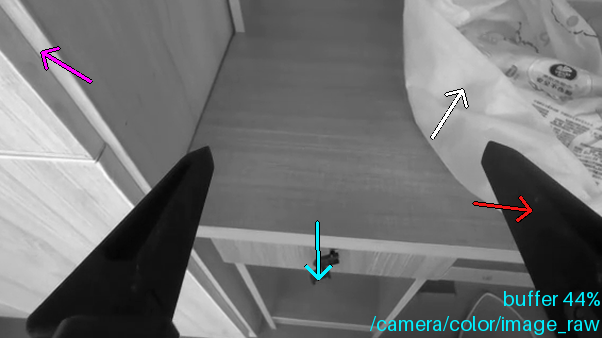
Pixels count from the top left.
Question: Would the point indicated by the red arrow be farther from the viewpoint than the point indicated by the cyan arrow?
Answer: No

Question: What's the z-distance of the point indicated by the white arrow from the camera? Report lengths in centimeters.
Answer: 33

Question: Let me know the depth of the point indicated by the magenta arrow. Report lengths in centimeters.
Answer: 21

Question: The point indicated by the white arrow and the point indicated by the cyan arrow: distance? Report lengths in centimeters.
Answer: 26

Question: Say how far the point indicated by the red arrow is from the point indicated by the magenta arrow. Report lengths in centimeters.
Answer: 26

